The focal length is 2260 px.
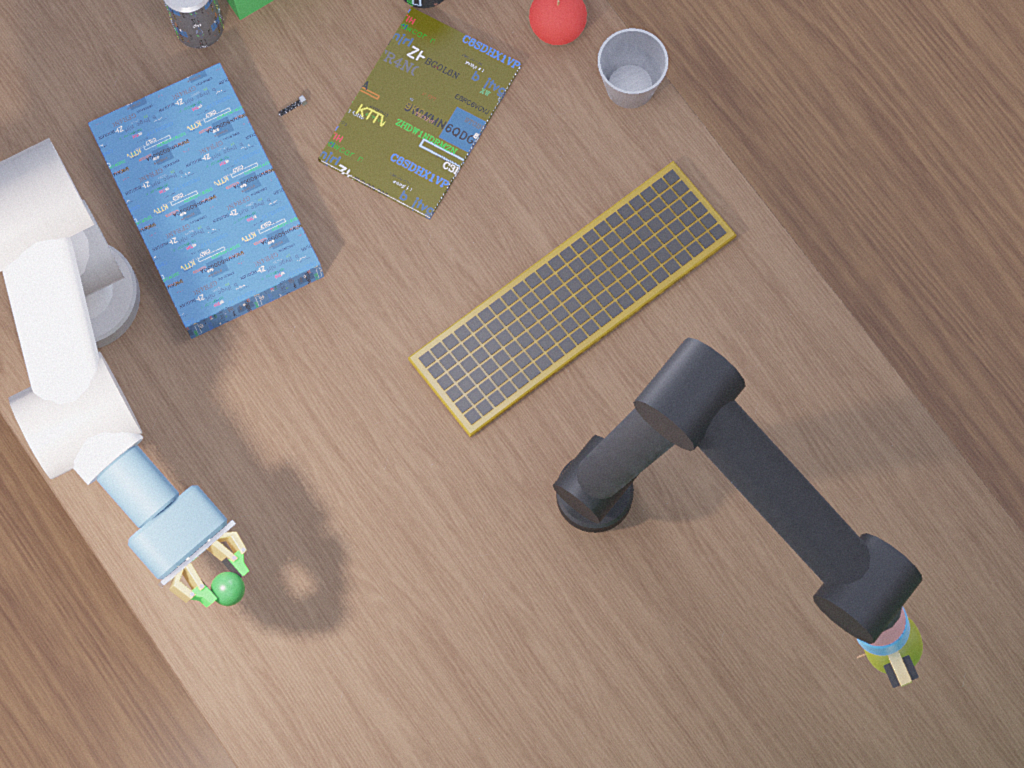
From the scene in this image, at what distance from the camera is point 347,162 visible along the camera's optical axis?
2944 millimetres

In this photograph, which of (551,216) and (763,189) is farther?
(763,189)

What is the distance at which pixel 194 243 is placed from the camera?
9.431 ft

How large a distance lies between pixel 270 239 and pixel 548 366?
0.39m

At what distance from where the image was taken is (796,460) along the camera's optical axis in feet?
9.33

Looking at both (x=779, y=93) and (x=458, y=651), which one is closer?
(x=458, y=651)

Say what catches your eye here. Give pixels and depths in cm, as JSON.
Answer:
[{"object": "ball", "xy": [228, 588], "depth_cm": 259.6}, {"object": "box", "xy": [206, 200], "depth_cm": 289.0}]

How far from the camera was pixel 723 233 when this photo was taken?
2908mm

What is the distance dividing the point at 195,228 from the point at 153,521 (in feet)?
1.51

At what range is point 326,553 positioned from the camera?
9.249 ft

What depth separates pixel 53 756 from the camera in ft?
11.62

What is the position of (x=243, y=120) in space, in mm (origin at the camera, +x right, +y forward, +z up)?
(-347, 2918, 341)

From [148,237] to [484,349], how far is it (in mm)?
451

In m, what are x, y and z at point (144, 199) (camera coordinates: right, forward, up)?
(-0.471, 2.891, 0.236)

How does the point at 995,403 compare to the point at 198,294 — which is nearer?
the point at 198,294

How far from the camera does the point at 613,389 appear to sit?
287.2 cm

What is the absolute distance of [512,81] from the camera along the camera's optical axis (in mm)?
2984

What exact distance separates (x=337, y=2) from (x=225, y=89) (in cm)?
20.8
